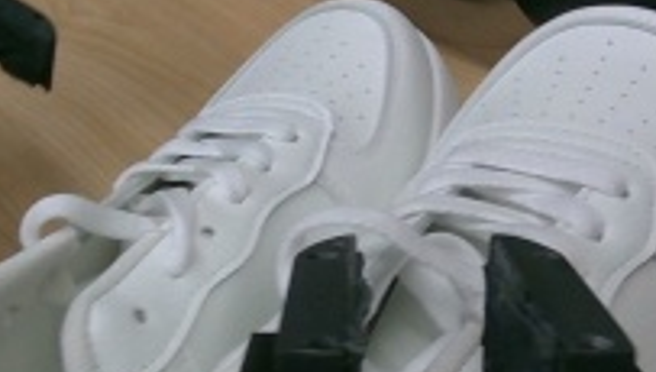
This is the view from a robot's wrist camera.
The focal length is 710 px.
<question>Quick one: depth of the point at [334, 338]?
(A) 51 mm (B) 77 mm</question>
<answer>B</answer>
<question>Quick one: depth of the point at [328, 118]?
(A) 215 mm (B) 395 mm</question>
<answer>A</answer>
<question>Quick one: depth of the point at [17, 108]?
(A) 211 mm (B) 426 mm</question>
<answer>B</answer>
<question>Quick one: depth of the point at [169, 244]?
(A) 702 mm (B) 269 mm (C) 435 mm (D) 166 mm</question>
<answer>D</answer>
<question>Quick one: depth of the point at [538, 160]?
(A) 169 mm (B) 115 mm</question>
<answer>A</answer>
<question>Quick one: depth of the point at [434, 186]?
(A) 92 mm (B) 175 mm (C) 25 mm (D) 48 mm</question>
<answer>B</answer>
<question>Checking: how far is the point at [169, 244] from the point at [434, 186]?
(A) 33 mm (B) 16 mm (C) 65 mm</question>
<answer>C</answer>
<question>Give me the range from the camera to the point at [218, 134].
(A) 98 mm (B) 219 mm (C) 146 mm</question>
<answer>B</answer>
